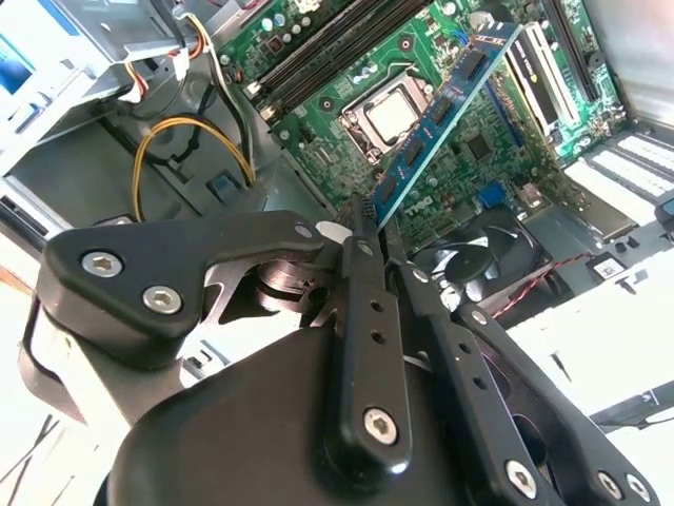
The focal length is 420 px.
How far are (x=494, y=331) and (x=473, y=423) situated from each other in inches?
1.86

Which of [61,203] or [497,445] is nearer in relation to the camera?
[497,445]

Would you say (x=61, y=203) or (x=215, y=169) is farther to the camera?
(x=215, y=169)

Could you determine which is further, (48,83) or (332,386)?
(48,83)

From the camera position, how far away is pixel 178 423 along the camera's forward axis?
0.06 m

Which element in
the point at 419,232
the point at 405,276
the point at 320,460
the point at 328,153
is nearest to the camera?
the point at 320,460

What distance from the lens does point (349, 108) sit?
0.34 meters

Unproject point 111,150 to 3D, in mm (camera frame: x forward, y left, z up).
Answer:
(331, 180, 80)

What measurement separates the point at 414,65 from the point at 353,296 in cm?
27.5

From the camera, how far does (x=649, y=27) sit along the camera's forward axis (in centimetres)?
26.2

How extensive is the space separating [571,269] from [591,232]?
4.7 cm

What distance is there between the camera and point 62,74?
0.619 ft

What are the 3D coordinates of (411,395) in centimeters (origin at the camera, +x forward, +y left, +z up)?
(8.4, -1.5, -2.9)

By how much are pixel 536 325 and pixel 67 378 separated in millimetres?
242

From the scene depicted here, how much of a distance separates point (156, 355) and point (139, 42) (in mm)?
202

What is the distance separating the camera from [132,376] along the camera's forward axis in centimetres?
7.4

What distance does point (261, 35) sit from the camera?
12.26 inches

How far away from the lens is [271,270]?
0.376 feet

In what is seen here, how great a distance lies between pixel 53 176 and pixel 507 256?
302 millimetres

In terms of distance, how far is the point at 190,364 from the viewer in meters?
0.27

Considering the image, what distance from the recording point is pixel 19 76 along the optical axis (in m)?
0.18

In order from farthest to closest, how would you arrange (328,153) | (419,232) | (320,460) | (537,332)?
(419,232) → (328,153) → (537,332) → (320,460)

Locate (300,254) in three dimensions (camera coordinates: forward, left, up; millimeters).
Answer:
(111, 9, -1)
